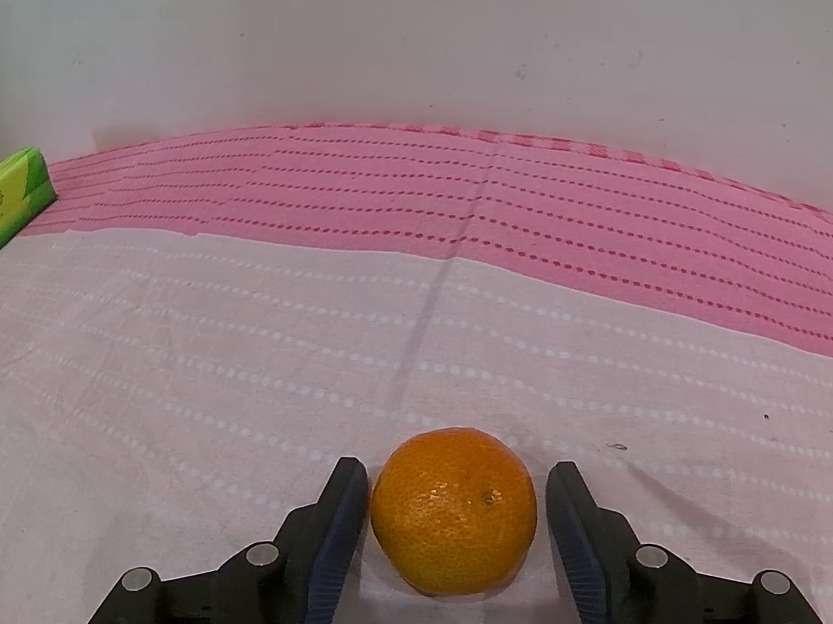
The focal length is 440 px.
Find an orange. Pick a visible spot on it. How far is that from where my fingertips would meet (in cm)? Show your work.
Where the fingertips would meet: pixel (458, 479), depth: about 12.9 cm
Orange: pixel (454, 499), depth: about 9.4 cm
Ahead = object depth - fingertip depth = 9.4 - 12.9 = -3.5 cm
Right of the fingertips: about -0.1 cm
Down from the fingertips: about -0.5 cm
Straight-line distance = sqrt(ahead^2 + right^2 + down^2) = sqrt((-3.5)^2 + (-0.1)^2 + (-0.5)^2) = 3.5 cm
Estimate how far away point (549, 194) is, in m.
0.224
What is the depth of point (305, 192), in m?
0.227
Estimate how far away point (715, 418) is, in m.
0.139
